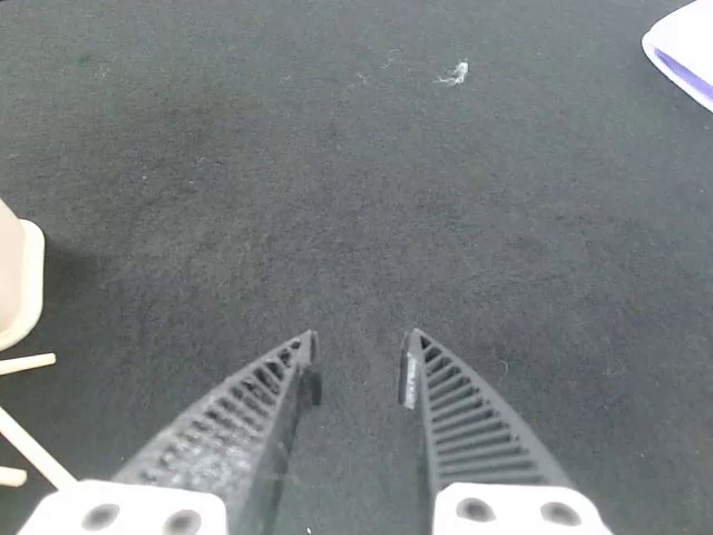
### If I drew a straight line from the spot at <17, 291> to the spot at <582, 219>, how long would it be in cm?
25.8 cm

### Which is closest to the camera between the spot at <582, 219> and the spot at <383, 107>?
The spot at <582, 219>

### What's the spatial distance between the spot at <252, 55> and the spot at <373, 166> in cm?
11.1 cm

### So how far away from us is the spot at <252, 55> in this picture in cm?
29.9 cm

### Estimate the distance that separates the spot at <282, 294> and the spot at <383, 107>. Give it in cm.
12.0 cm

### What's the z-distance of the spot at <17, 291> from the camera in cm?
22.6 cm

### Guess how far the spot at <282, 294> is from the lens. Give it in cm.
22.4 cm

